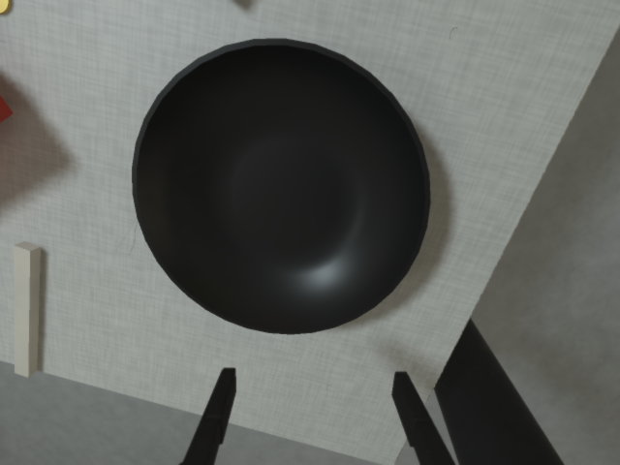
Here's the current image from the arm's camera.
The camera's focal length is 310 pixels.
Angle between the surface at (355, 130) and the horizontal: 33 degrees
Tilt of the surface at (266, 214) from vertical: 90 degrees
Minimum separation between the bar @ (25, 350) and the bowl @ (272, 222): 12.4 centimetres
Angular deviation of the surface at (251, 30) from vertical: 90 degrees
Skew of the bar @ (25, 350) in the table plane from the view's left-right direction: 71 degrees
